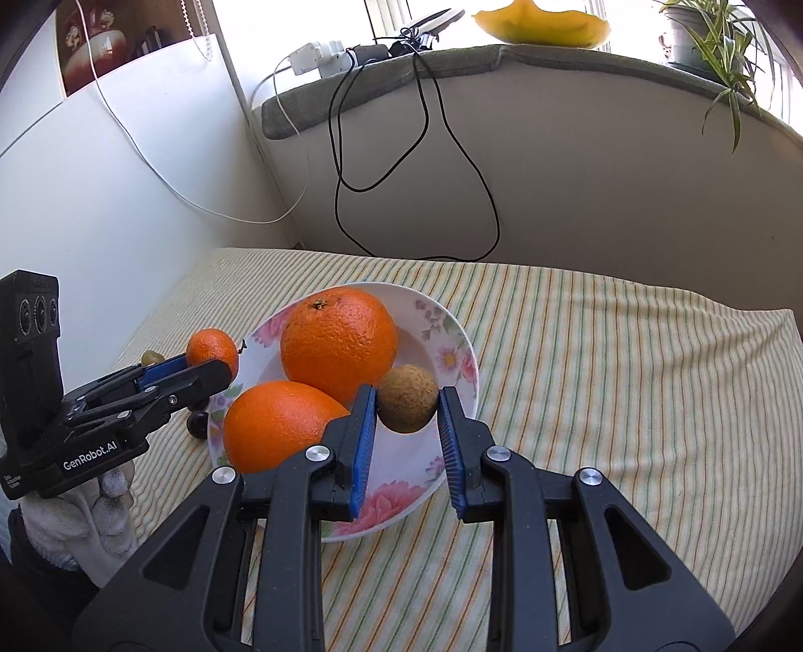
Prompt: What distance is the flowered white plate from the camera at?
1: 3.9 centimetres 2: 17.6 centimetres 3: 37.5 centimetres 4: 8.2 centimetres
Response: 2

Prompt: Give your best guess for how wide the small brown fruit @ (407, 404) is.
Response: 2.2 centimetres.

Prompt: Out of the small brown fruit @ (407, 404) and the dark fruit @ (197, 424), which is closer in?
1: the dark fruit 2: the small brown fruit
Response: 2

